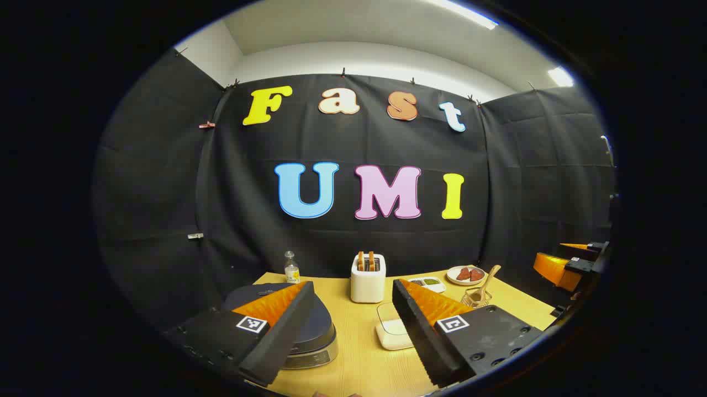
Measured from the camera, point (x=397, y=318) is 451 millimeters away.
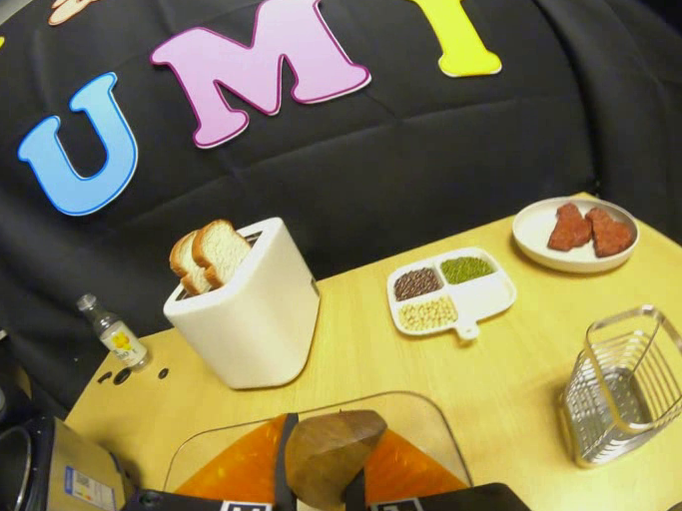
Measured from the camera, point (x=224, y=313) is 303 millimeters away.
